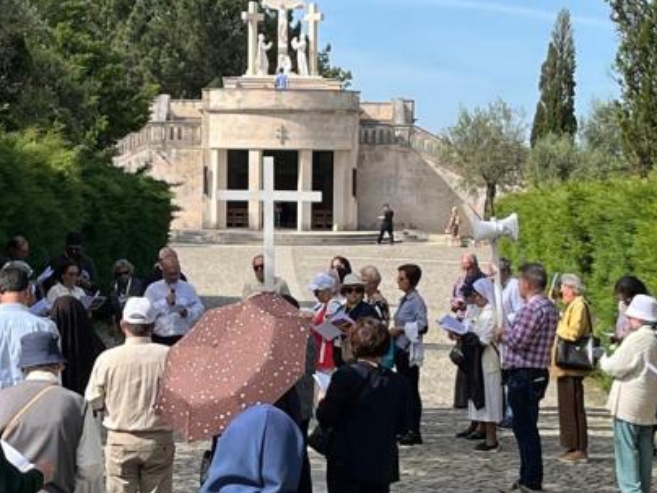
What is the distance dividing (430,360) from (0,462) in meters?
15.7

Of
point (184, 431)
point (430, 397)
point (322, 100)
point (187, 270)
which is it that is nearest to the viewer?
point (184, 431)

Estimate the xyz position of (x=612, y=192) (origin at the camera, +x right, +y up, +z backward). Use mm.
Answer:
(3874, 732, -18380)

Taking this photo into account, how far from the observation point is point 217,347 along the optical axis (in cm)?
662

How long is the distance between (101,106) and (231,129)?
984 centimetres

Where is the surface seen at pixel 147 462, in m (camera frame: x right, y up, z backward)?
(-1.09, -1.30, -8.07)

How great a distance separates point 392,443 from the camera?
7.86 meters

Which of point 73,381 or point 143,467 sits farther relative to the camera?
point 73,381

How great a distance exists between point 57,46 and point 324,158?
1889cm

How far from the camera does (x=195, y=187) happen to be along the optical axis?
6333cm

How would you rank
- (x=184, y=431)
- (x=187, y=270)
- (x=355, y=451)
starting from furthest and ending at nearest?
(x=187, y=270) > (x=355, y=451) > (x=184, y=431)

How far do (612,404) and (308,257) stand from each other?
1338 inches

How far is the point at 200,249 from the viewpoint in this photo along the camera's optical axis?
48437 millimetres

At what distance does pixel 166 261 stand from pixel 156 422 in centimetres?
530

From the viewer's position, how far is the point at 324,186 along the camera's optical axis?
63559mm

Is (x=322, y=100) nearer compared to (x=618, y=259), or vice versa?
(x=618, y=259)

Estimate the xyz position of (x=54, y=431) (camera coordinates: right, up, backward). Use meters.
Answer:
(-1.36, -0.92, -6.68)

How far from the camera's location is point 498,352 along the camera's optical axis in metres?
13.5

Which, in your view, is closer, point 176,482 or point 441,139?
point 176,482

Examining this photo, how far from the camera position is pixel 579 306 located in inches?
492

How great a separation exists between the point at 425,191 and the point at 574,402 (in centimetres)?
5047

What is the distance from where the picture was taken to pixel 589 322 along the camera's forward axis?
12.5 m

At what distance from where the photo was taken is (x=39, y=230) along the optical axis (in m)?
20.3
